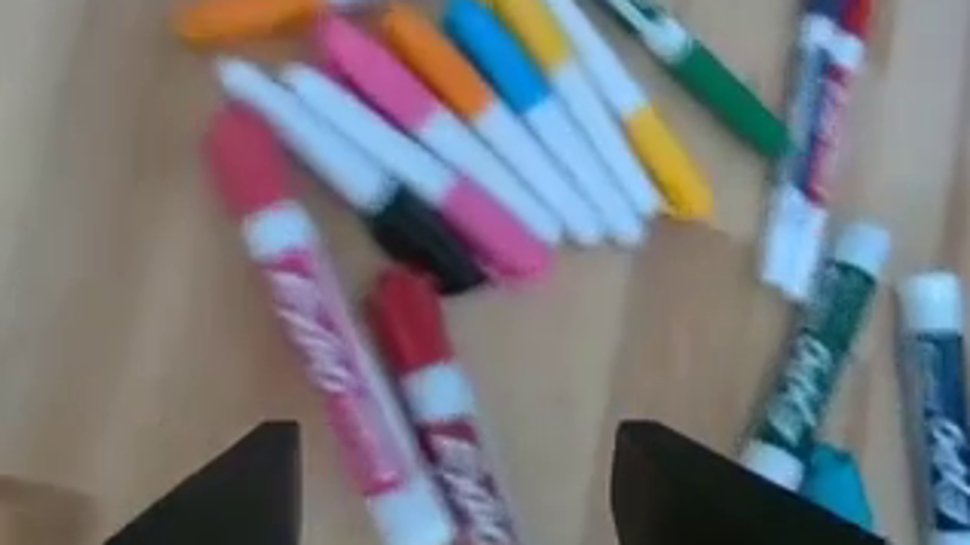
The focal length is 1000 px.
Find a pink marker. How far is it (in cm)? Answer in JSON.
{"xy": [243, 154], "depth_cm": 24.2}
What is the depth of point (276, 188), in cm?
24.4
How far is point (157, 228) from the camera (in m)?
0.245
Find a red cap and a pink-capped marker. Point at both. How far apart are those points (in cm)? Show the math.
Red cap: pixel (408, 316), depth: about 25.3 cm
Pink-capped marker: pixel (374, 71), depth: about 25.7 cm
Gap in the image plane: about 6.4 cm
Depth gap = 25.7 - 25.3 = 0.4 cm
Straight-line distance = sqrt(gap in the image plane^2 + depth gap^2) = sqrt(6.4^2 + 0.4^2) = 6.4 cm
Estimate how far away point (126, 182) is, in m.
0.243
